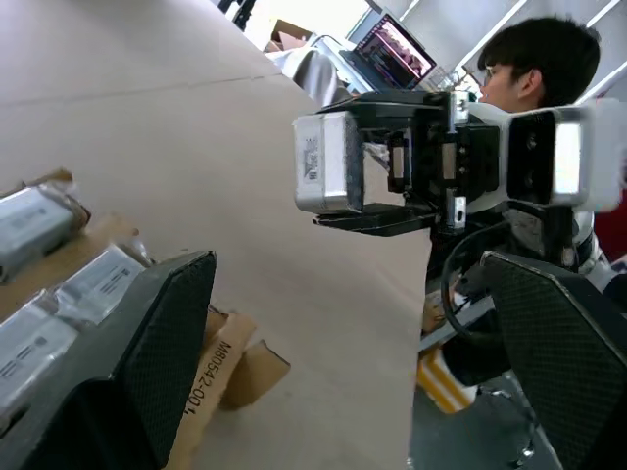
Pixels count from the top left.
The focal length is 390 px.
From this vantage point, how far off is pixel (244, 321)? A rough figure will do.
About 22 cm.
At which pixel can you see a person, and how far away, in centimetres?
(530, 59), 82 cm
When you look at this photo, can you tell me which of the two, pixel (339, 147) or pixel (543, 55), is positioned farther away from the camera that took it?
Pixel (543, 55), by depth.
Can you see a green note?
nope
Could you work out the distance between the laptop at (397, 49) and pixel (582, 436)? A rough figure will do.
Best guess: 167 cm.
